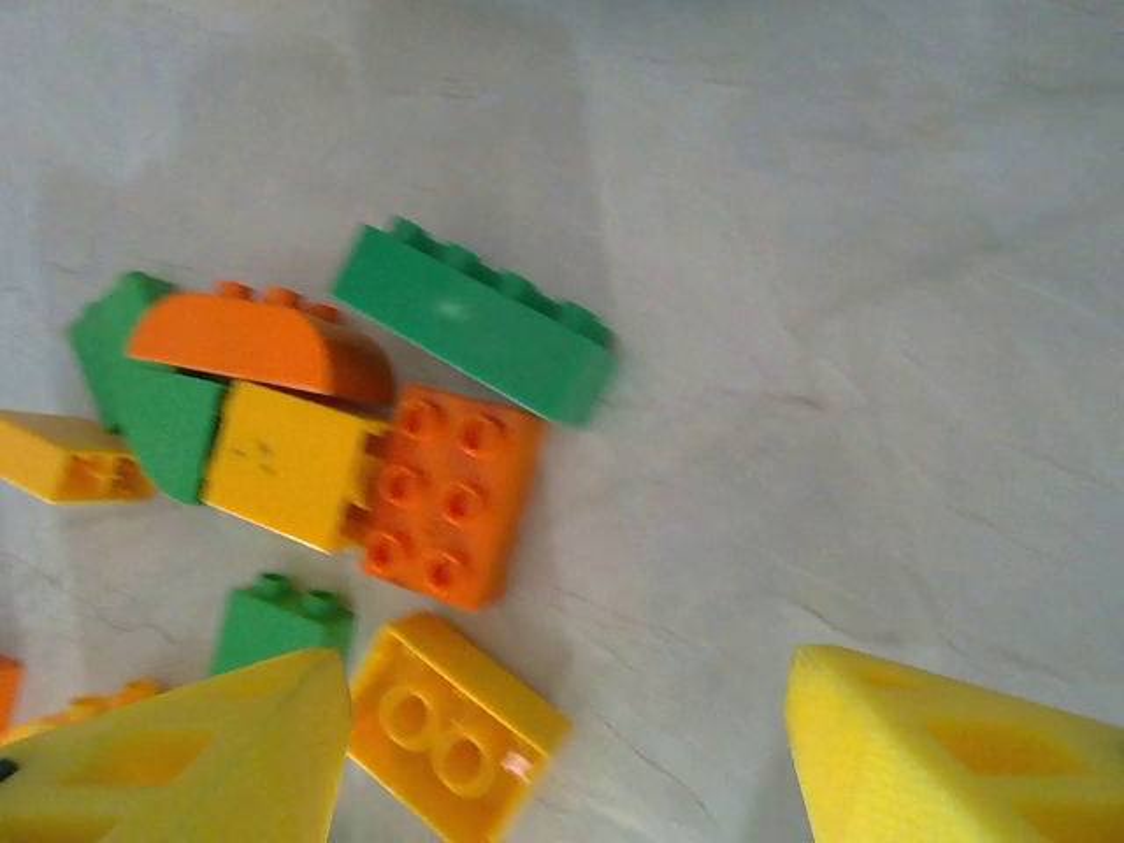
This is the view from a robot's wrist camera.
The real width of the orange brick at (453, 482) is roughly 3.5 cm.
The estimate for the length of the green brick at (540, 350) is 6.7 cm.
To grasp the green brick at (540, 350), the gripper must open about 2.4 cm.
